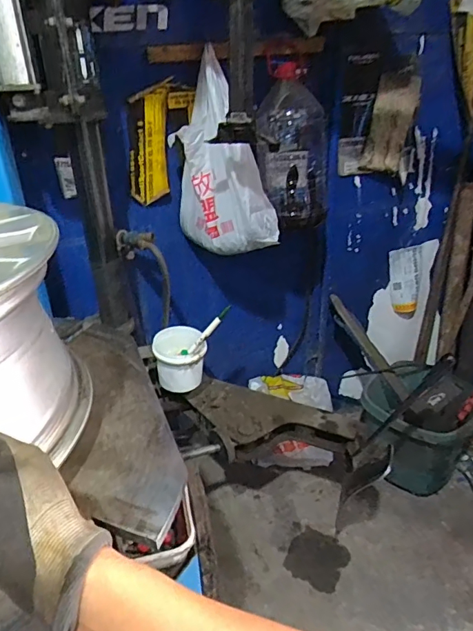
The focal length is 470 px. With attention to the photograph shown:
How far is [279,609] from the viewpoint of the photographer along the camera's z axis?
3.384ft

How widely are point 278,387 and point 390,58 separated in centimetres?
90.5

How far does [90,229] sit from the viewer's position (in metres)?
0.99

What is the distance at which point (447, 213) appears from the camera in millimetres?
1264

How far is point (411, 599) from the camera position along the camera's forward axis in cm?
102.6

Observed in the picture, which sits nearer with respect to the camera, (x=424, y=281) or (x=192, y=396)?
(x=192, y=396)

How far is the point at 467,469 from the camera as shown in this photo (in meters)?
1.34

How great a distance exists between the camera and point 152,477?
0.46 meters

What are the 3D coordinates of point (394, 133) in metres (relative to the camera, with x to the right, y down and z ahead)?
(0.379, -0.438, 1.118)

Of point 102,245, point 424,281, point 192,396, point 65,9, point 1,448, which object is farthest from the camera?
point 424,281

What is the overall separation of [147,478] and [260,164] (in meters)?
0.78

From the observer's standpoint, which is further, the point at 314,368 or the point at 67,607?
the point at 314,368

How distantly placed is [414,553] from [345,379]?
517 millimetres

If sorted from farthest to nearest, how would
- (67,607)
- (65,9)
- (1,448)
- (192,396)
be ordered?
(192,396), (65,9), (1,448), (67,607)

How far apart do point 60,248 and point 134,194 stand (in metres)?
0.23

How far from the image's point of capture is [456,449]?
3.921ft

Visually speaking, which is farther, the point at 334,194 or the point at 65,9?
the point at 334,194

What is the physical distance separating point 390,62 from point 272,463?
109.4cm

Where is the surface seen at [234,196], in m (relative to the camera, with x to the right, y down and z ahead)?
(-0.005, -0.253, 0.984)

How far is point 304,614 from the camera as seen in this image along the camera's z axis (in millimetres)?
1018

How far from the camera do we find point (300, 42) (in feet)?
3.27

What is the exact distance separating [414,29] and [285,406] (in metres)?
0.95

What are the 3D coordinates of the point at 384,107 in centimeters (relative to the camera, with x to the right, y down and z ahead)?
(35.0, -49.3, 109.8)
